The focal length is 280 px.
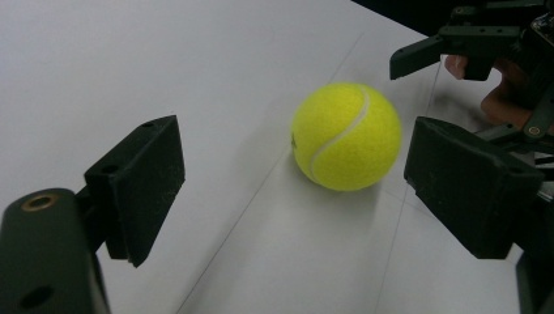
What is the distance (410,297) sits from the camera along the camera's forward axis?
0.547 ft

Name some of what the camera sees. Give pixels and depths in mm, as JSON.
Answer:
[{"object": "white table", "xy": [131, 52], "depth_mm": 223}]

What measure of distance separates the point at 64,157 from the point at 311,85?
18.9cm

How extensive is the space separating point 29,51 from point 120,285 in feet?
0.606

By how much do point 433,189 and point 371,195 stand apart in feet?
0.381

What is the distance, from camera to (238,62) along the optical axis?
0.246 m

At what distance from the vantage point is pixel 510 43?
197 mm

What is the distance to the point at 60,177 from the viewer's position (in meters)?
0.158

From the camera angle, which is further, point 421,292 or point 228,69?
point 228,69

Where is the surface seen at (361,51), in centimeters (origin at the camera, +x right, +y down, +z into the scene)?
(9.0, -11.2, 30.1)

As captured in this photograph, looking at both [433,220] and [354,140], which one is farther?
[433,220]

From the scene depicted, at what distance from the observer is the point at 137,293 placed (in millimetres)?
136

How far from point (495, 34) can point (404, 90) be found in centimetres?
8.9

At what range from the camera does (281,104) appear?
23.0cm

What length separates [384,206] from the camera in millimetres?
199

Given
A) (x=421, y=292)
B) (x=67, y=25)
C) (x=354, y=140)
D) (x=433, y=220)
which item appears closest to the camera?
(x=354, y=140)

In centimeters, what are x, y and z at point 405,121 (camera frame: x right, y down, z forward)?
(11.6, -3.3, 25.5)

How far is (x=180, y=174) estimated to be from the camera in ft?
0.318
